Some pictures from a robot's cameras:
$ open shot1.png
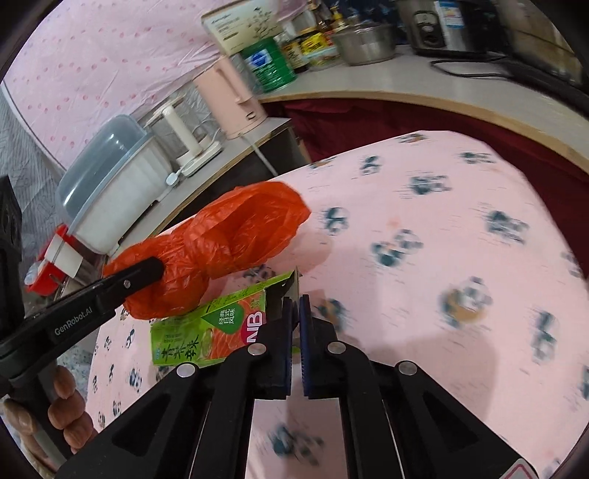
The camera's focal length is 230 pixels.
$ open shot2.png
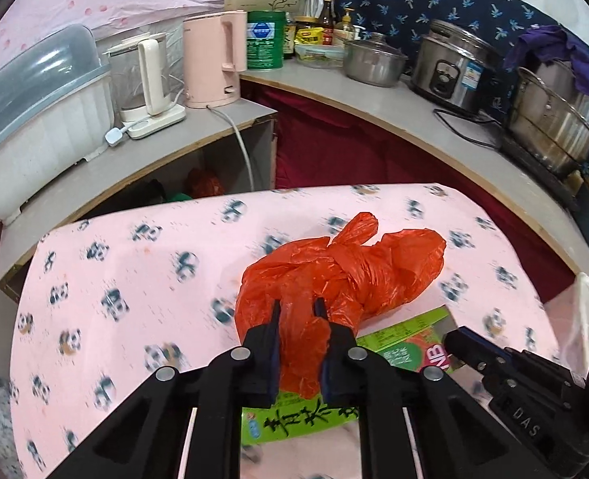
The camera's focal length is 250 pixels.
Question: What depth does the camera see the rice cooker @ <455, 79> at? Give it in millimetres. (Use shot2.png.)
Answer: 450

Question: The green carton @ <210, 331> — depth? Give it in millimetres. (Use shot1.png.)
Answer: 143

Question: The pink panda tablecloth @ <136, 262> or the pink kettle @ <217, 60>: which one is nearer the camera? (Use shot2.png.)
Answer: pink panda tablecloth

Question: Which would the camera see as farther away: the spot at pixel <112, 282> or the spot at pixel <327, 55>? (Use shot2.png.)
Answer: spot at pixel <327, 55>

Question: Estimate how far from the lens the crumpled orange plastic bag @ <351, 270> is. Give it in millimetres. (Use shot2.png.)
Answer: 133

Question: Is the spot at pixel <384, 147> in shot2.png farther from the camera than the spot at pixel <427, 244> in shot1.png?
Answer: Yes.

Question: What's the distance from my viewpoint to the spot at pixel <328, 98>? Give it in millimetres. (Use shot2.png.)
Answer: 448

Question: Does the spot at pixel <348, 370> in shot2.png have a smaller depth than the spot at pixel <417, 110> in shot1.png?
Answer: Yes.

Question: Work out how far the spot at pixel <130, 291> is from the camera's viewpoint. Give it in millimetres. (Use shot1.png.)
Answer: 120

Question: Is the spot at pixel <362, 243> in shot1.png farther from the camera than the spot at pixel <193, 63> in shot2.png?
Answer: No.

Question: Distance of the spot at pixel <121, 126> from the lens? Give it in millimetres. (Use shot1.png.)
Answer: 454

